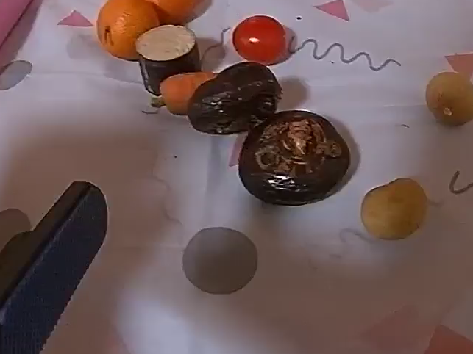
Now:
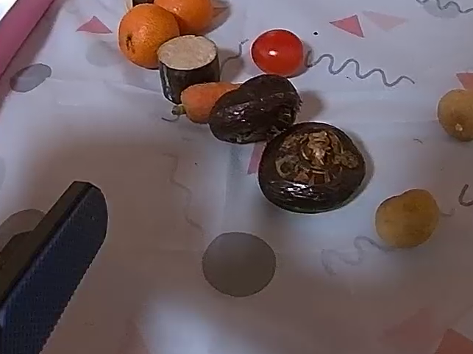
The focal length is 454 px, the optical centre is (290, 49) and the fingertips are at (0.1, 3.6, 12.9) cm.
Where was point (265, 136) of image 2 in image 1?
[246, 126]
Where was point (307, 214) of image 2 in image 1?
[289, 207]
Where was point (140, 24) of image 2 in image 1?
[118, 15]
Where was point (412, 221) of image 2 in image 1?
[399, 212]
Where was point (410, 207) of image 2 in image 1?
[396, 198]
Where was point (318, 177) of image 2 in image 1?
[300, 168]
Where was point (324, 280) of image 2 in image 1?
[307, 274]
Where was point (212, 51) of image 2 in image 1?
[190, 40]
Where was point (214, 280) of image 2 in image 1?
[194, 278]
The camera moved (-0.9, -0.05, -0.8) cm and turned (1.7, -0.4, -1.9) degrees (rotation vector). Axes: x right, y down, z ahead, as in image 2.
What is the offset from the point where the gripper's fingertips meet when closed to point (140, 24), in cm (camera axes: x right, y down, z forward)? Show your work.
Same point in image 1: (118, 15)
Lens distortion: too large to triangulate
Depth ≈ 25.8 cm
Right of the camera ≈ -8.9 cm
Down from the camera ≈ -1.5 cm
From the fingertips = (right, down, depth) - fingertips = (-8.9, -1.5, 25.8) - (0.1, 3.6, 12.9) = (-9.0, -5.1, 12.9) cm
Between the fingers? no
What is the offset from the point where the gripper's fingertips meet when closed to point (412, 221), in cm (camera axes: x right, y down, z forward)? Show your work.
Same point in image 1: (399, 212)
Lens distortion: too large to triangulate
Depth ≈ 17.3 cm
Right of the camera ≈ 5.1 cm
Down from the camera ≈ 7.1 cm
From the fingertips = (right, down, depth) - fingertips = (5.1, 7.1, 17.3) - (0.1, 3.6, 12.9) = (5.0, 3.5, 4.4) cm
Between the fingers? no
